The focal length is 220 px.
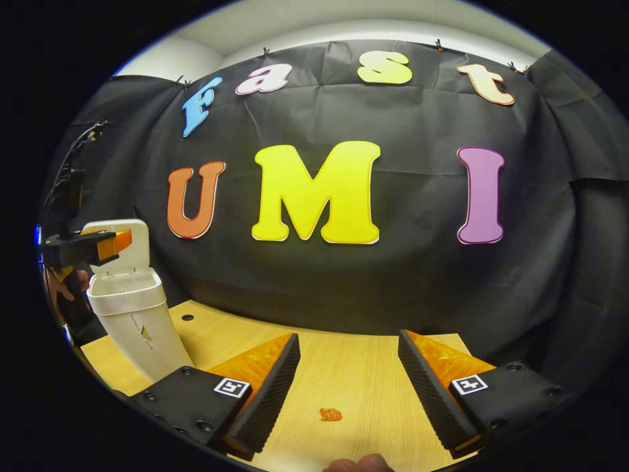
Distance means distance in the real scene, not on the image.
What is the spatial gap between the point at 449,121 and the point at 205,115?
90.1 cm

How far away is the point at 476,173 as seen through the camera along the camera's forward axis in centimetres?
39.6

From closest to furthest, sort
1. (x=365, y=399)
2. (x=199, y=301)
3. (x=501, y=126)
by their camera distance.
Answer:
(x=365, y=399) < (x=501, y=126) < (x=199, y=301)

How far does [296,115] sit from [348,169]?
0.908 ft

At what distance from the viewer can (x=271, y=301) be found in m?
0.63

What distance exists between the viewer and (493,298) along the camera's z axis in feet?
1.41

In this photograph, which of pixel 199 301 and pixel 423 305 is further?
pixel 199 301

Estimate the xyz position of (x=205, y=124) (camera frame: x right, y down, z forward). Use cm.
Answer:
(-46.6, -50.3, 65.3)

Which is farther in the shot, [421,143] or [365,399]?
[421,143]

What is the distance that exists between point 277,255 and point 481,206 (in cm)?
57.1

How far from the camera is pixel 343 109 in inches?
19.85

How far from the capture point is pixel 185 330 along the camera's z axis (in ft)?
1.83

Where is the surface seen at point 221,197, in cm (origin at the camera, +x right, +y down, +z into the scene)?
(-30.4, -14.0, 62.5)

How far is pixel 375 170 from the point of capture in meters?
0.48

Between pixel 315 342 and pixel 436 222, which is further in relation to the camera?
pixel 315 342

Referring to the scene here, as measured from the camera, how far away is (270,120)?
0.57 m

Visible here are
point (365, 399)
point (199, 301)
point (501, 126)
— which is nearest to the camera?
point (365, 399)

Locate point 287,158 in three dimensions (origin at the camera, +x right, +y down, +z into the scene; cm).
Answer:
(-8.2, -24.3, 55.1)

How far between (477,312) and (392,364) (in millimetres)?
316

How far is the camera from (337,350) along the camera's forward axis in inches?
20.24

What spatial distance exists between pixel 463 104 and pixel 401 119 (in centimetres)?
24.4

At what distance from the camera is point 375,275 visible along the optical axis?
1.688 feet

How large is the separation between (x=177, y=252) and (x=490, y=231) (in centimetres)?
104.9
